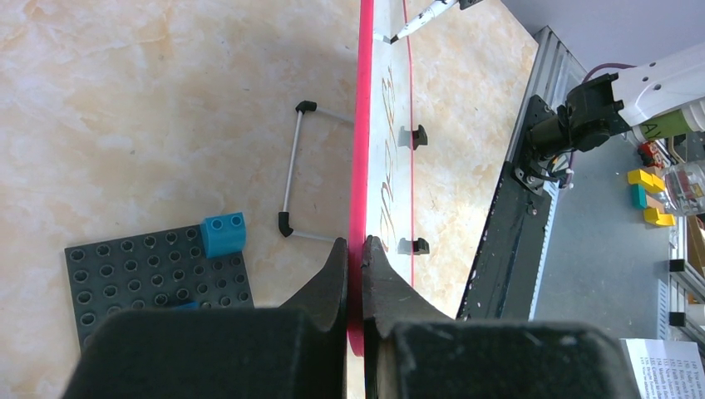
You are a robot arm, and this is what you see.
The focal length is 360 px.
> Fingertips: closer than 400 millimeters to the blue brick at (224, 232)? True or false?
True.
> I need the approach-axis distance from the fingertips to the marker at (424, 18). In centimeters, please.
18.1 centimeters or so.
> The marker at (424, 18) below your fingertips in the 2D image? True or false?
False.
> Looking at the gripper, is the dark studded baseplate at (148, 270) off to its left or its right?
The dark studded baseplate at (148, 270)? left.
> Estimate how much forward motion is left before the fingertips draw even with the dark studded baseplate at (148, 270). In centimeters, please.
6.1 centimeters from the fingertips.
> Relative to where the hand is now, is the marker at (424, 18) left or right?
right
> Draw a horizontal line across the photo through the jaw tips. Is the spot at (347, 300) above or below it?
In the photo, the spot at (347, 300) is below the jaw tips.
